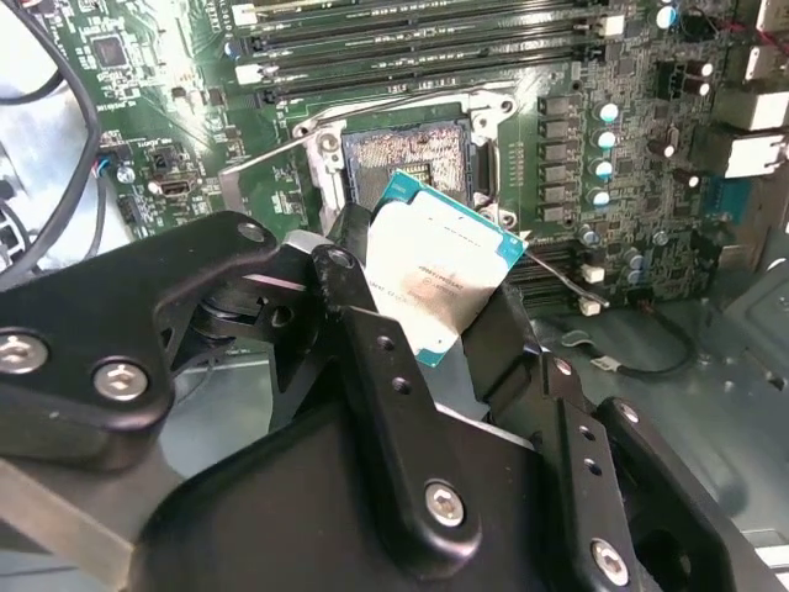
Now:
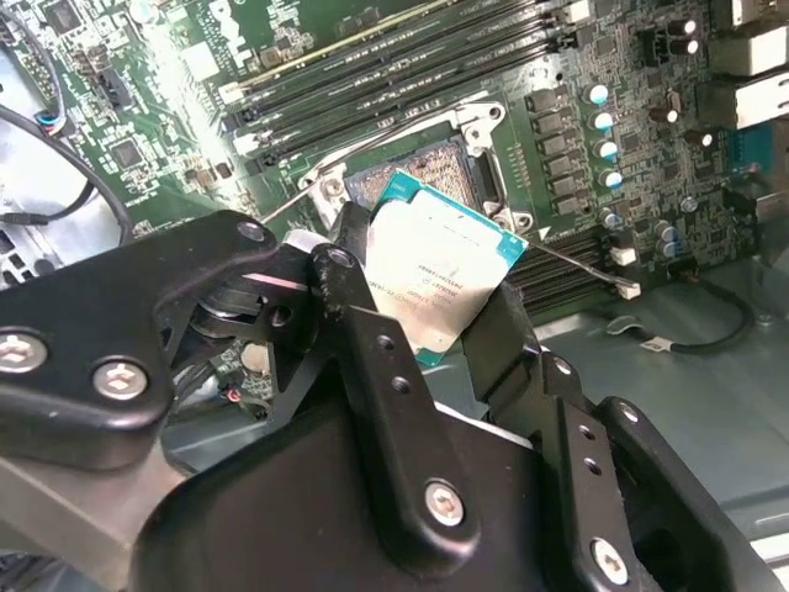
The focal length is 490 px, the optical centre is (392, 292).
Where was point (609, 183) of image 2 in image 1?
[596, 201]
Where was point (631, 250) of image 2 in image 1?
[601, 270]
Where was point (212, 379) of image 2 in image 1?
hidden
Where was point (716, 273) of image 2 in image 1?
[669, 307]
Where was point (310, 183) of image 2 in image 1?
[305, 132]
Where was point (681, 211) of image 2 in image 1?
[651, 243]
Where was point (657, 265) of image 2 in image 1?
[618, 289]
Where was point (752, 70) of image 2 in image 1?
[751, 126]
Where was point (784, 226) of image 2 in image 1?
[738, 277]
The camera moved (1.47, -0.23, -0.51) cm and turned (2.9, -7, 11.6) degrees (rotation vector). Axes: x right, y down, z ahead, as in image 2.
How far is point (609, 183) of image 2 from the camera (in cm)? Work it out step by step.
Match in image 1: (596, 201)
Lens distortion: small
Without the rotation = (596, 201) rotated by (-2.9, 7, -11.6) degrees = (646, 175)
Disparity in x = 646 - 609 = 37 px
Pixels from centre = 646 - 392 = 254 px
Depth = (focal length * move right - pixels from centre * move ahead) / disparity = (490 * 1.47 - 254 * (-0.51)) / 37 = (720.3 - (-129.54)) / 37 = 849.84 / 37 = 23.0 cm
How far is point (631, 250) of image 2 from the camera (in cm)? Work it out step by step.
Match in image 1: (601, 270)
Lens distortion: small
Without the rotation = (601, 270) rotated by (-2.9, 7, -11.6) degrees = (668, 244)
Disparity in x = 668 - 631 = 37 px
Pixels from centre = 668 - 392 = 276 px
Depth = (focal length * move right - pixels from centre * move ahead) / disparity = (490 * 1.47 - 276 * (-0.51)) / 37 = (720.3 - (-140.76)) / 37 = 861.06 / 37 = 23.3 cm
